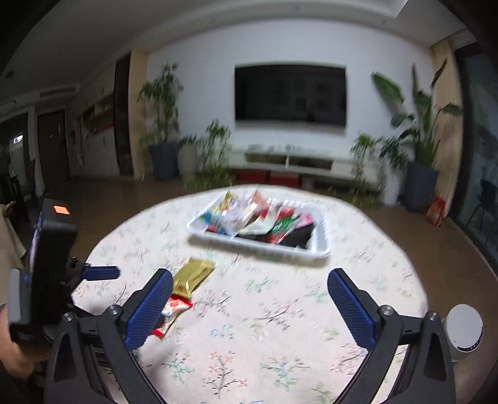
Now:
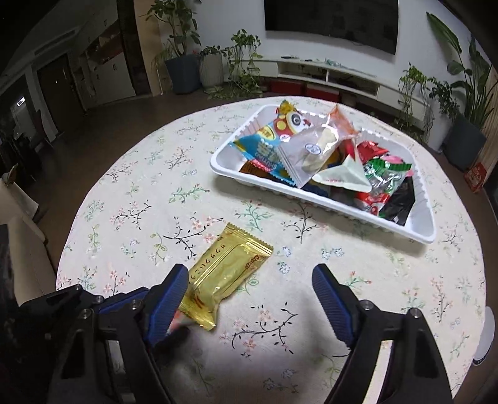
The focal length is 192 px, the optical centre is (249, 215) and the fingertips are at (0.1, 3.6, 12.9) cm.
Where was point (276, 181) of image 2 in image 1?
[221, 235]
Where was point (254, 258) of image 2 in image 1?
[206, 269]
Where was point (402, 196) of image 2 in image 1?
[300, 233]
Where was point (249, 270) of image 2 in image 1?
[203, 275]
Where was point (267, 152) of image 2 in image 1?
[215, 220]
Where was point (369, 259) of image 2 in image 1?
[278, 271]
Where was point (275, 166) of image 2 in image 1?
[220, 227]
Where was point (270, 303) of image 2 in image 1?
[215, 290]
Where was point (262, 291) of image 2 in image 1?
[211, 285]
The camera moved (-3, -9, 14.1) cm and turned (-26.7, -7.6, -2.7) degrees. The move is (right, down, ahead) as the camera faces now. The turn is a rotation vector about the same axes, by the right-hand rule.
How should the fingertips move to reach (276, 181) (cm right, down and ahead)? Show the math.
Match in image 1: (221, 235)
Lens distortion: small
Without the rotation = (221, 235) rotated by (26.7, 7.6, 2.7) degrees = (247, 142)
Disparity in y = 142 - 181 = -39 px
Pixels from centre = 142 - 215 = -73 px
Depth = (focal length * move down - pixels from centre * move ahead) / disparity = (192 * (-9) - (-73) * 14.1) / (-39) = (-1728 - (-1029.3)) / (-39) = -698.7 / (-39) = 17.9 cm
Right of the camera ~ 2.6 cm
Down from the camera ~ -3.3 cm
Offset = (right, down, depth) - fingertips = (2.6, -3.3, 17.9) - (0.1, 3.6, 12.9) = (2.5, -6.9, 5.0) cm
If I closed now, would that point be between the fingertips? no
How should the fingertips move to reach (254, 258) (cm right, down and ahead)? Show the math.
Match in image 1: (206, 269)
Lens distortion: small
Without the rotation = (206, 269) rotated by (26.7, 7.6, 2.7) degrees = (233, 176)
Disparity in y = 176 - 258 = -82 px
Pixels from centre = 176 - 215 = -39 px
Depth = (focal length * move down - pixels from centre * move ahead) / disparity = (192 * (-9) - (-39) * 14.1) / (-82) = (-1728 - (-549.9)) / (-82) = -1178.1 / (-82) = 14.4 cm
Right of the camera = (x - centre x) * depth / focal length = (254 - 249) * 14.4 / 192 = 0.4 cm
Down from the camera = (y - centre y) * depth / focal length = (258 - 215) * 14.4 / 192 = 3.2 cm
Offset = (right, down, depth) - fingertips = (0.4, 3.2, 14.4) - (0.1, 3.6, 12.9) = (0.3, -0.4, 1.5) cm
If I closed now, would that point be between the fingertips? no
